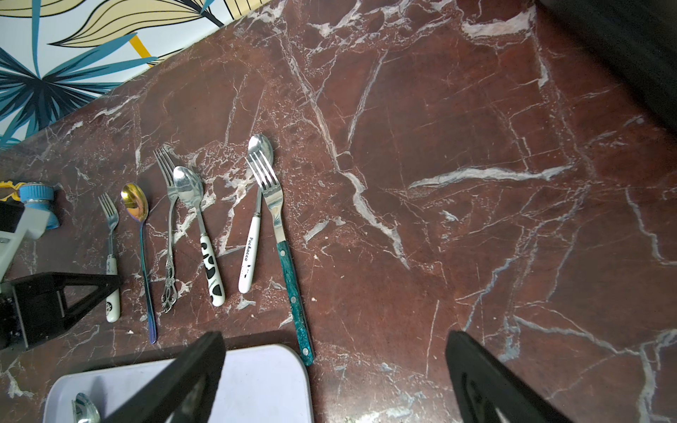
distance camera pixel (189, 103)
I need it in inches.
approx. 14.6 in
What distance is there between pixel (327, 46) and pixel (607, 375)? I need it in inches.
approx. 15.5 in
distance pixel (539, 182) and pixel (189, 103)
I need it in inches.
approx. 18.0 in
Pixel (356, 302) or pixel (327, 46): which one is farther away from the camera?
pixel (327, 46)
